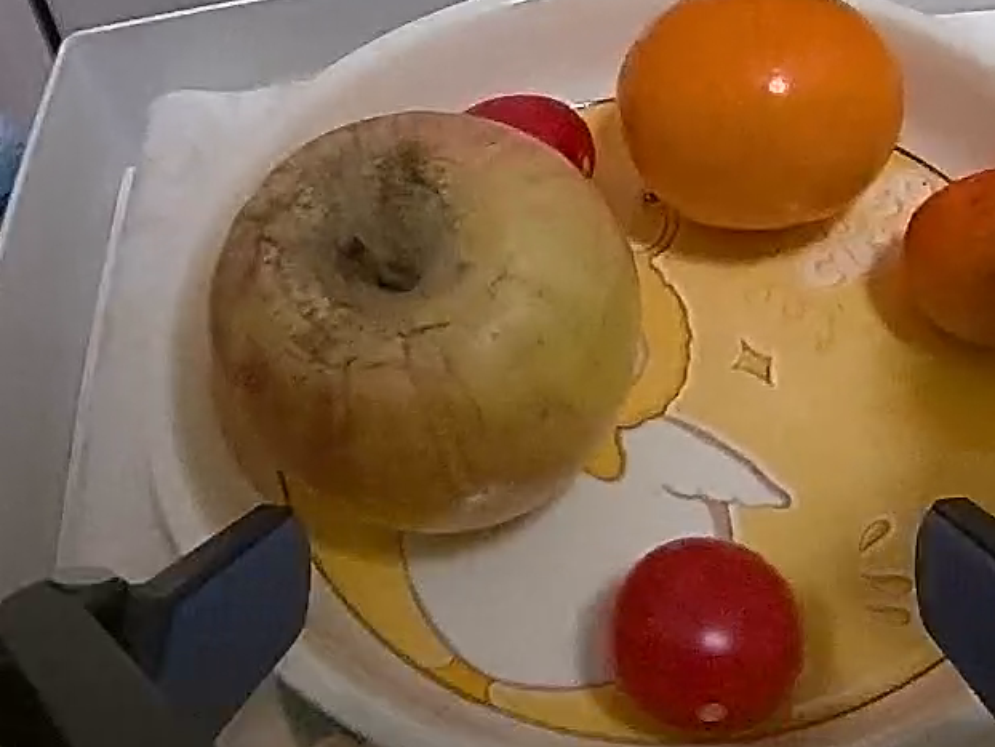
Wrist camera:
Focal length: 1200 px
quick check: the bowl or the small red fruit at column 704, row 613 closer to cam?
The small red fruit.

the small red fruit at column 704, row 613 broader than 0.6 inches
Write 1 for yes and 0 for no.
1

